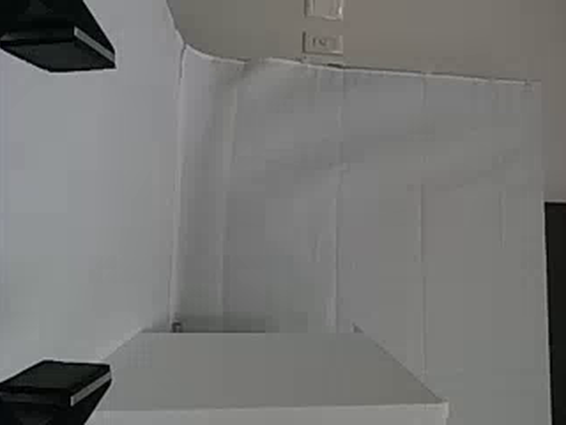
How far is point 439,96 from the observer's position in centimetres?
103.5

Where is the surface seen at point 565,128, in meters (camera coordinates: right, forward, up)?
(0.906, 1.177, 0.270)

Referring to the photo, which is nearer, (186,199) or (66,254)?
(66,254)

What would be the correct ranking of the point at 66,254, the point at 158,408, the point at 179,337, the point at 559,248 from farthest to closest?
the point at 559,248
the point at 179,337
the point at 66,254
the point at 158,408

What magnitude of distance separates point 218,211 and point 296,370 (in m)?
0.55

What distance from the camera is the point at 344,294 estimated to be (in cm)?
96.0

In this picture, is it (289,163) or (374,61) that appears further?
(374,61)

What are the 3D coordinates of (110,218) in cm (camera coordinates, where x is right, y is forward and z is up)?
(-23.8, 53.9, -0.9)

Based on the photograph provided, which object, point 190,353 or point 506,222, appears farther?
point 506,222

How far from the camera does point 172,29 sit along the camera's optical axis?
2.862 feet

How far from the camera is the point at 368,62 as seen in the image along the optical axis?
1166 millimetres

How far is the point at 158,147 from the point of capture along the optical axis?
0.77 metres

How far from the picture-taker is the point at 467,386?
3.143ft

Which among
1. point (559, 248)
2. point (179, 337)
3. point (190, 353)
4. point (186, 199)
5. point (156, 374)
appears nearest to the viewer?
point (156, 374)

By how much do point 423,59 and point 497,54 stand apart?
25.2 cm

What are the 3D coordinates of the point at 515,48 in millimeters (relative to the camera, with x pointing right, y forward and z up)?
(755, 1199, 531)

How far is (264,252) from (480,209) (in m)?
0.59

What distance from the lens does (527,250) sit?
1.01 m

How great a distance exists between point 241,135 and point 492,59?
2.811 feet

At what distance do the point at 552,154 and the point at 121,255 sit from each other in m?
1.26

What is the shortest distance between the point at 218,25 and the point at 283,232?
0.66 meters

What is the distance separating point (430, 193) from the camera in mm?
1004

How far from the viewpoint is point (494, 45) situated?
1195 mm
